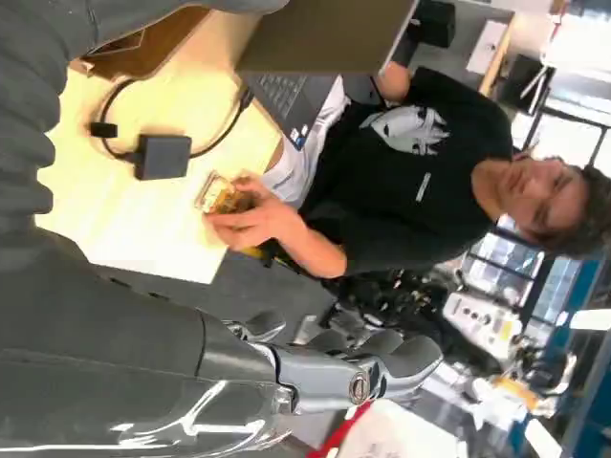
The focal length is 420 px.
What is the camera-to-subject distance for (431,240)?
2.835 ft

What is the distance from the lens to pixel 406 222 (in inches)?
34.58

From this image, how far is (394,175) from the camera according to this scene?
899 mm

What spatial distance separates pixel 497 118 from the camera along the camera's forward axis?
87.8cm

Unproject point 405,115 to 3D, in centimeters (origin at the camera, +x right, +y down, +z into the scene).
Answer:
(22.7, -25.6, 91.8)

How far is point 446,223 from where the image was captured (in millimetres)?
861

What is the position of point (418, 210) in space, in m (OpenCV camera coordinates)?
(0.242, -0.039, 0.871)

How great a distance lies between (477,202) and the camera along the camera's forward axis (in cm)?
84.8

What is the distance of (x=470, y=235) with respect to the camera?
87.0cm

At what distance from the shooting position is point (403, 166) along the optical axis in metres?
0.896

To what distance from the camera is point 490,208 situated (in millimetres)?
838

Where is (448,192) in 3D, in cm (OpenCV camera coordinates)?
(30.4, -7.7, 85.7)

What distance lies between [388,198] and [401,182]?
44 mm

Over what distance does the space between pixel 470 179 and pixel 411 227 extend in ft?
0.523
